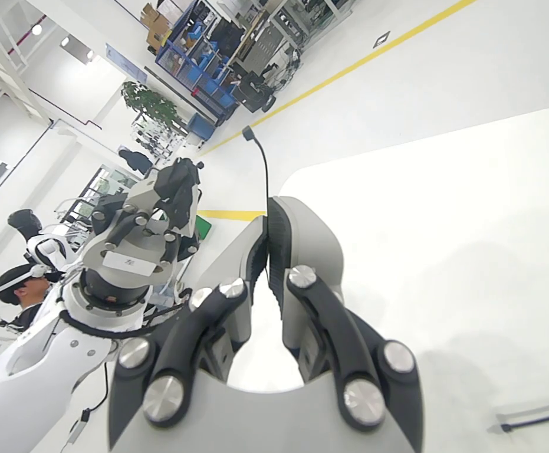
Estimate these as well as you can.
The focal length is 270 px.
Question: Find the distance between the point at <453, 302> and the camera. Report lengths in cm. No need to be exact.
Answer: 25 cm.

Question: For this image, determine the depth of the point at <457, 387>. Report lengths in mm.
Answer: 216 mm.

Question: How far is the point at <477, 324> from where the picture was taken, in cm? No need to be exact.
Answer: 23 cm.

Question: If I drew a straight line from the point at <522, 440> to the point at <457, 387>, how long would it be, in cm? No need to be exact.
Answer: 4 cm.

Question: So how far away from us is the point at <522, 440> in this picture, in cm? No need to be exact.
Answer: 18 cm.

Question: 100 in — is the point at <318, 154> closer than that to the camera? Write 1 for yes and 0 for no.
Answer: 1

